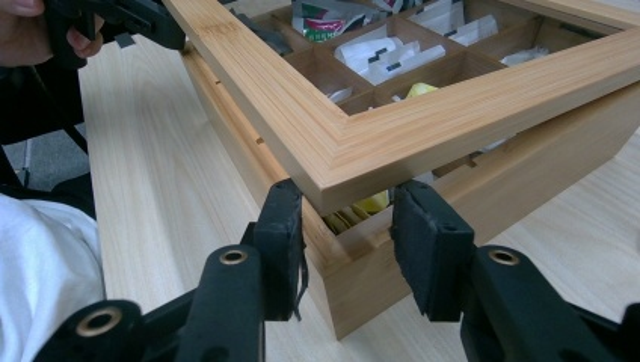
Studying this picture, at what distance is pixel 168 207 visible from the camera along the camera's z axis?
0.24 metres

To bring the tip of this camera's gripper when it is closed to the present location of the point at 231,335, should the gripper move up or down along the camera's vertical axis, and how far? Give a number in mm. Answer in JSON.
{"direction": "down", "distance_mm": 17}

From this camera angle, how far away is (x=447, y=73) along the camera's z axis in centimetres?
20.1

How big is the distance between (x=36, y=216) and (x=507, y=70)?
313 mm

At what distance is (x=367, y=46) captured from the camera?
0.775ft

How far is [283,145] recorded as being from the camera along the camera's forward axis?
86mm

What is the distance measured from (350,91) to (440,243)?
0.480 ft

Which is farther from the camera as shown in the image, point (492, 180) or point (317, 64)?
point (317, 64)

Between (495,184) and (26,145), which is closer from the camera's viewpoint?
(495,184)

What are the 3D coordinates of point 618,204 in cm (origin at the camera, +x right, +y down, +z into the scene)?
(18.6, 1.5, 20.3)

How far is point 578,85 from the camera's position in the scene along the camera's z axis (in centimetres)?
11.7

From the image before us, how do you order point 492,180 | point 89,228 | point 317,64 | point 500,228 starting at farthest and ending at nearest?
point 89,228 → point 317,64 → point 500,228 → point 492,180

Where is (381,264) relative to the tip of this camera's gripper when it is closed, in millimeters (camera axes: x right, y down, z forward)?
(16, 27, 18)

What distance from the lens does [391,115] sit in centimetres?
9.5

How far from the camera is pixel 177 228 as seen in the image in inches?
8.98

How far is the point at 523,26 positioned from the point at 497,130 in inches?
6.44

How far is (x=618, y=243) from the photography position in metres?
0.19

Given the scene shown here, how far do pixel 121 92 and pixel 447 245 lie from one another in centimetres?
40.0

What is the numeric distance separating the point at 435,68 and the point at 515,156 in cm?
8.0

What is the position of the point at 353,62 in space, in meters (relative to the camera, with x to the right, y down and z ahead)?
(0.023, -0.080, 0.221)

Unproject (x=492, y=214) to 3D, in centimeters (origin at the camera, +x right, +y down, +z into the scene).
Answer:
(8.9, 1.8, 16.7)

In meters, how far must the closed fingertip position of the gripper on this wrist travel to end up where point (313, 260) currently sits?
0.02

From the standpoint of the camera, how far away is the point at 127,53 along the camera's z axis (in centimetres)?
42.8

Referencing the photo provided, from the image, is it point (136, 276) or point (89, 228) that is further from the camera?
point (89, 228)

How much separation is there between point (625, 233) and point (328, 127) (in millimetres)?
208

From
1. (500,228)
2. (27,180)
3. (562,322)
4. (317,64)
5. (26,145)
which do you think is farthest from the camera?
(26,145)

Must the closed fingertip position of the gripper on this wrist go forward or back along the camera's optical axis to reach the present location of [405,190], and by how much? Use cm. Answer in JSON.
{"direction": "back", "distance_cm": 2.6}
